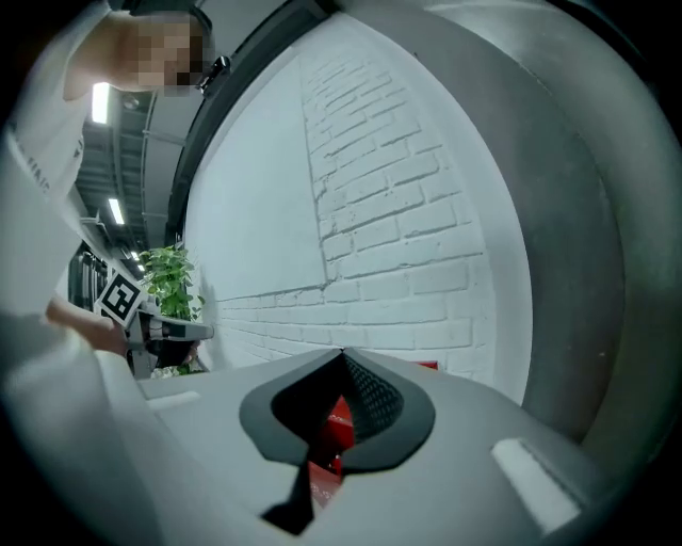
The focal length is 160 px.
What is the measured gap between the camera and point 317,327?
480 millimetres

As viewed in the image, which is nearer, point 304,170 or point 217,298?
point 304,170

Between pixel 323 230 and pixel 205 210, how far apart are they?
1.59m

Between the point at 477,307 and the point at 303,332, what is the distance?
494mm

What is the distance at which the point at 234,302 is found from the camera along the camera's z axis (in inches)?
32.34

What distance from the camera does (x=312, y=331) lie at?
0.49m

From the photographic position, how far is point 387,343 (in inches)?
14.20

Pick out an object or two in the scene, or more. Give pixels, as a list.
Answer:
- box (428,366)

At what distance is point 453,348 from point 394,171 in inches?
16.40

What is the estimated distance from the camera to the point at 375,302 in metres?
0.38

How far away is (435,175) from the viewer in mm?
288

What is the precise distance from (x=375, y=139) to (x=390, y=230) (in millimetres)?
258

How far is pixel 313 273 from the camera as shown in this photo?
47.2cm

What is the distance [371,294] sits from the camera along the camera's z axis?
381mm

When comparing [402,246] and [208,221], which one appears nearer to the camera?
[402,246]

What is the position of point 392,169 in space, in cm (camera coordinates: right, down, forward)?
(11.9, -24.1, 33.7)

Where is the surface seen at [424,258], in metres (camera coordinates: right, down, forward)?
(0.171, -0.024, 0.313)

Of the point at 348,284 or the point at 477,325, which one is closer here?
the point at 477,325
